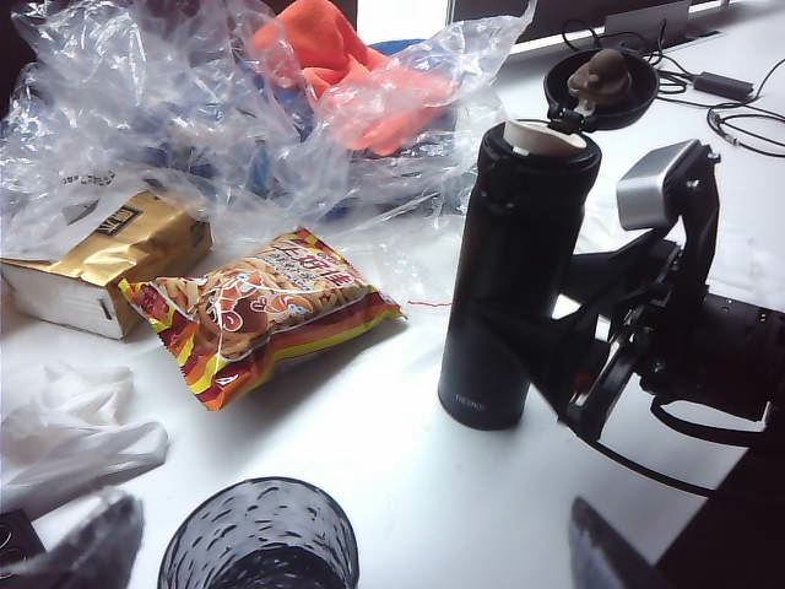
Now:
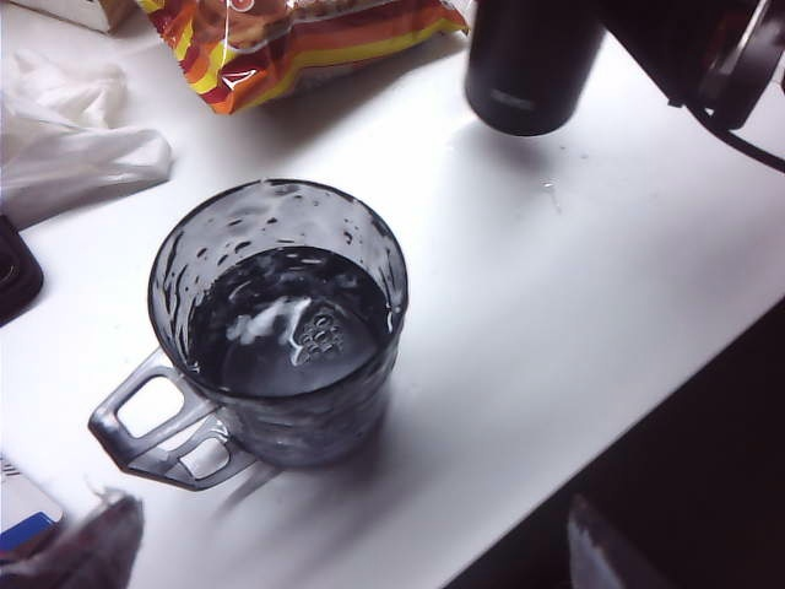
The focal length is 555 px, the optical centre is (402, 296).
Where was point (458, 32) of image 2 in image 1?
[400, 318]
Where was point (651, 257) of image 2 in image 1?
[573, 496]
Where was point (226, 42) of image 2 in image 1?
[219, 354]
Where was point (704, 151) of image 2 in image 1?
hidden
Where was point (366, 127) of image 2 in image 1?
[329, 400]
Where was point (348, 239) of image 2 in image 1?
[313, 517]
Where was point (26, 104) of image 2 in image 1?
[56, 415]
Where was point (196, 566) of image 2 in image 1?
out of view
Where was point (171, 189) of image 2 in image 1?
[164, 472]
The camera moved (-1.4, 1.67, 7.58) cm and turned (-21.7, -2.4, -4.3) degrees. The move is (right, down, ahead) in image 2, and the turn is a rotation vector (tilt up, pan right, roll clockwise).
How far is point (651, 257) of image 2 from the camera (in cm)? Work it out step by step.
In image 1: (573, 496)
Lens distortion: small
Corrected for the turn = (573, 496) rotated by (21.7, 2.4, 4.3) degrees = (580, 291)
Parallax in x = 580 - 651 = -71 px
Pixels from centre = 580 - 402 = 178 px
Depth = (focal length × move right - pixels from centre × move ahead) / parallax = (555 × (-1.4) - 178 × 7.58) / (-71) = (-777 - 1349.24) / (-71) = -2126.24 / (-71) = 29.9 cm
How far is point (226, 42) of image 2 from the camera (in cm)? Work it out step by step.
In image 1: (219, 354)
Lens distortion: small
Corrected for the turn = (219, 354) rotated by (21.7, 2.4, 4.3) degrees = (242, 127)
Parallax in y = 127 - 42 = 85 px
Pixels from centre = 127 - 296 = -169 px
Depth = (focal length × move down - pixels from centre × move ahead) / parallax = (555 × 1.67 - (-169) × 7.58) / 85 = (926.85 - (-1281.02)) / 85 = 2207.87 / 85 = 26.0 cm
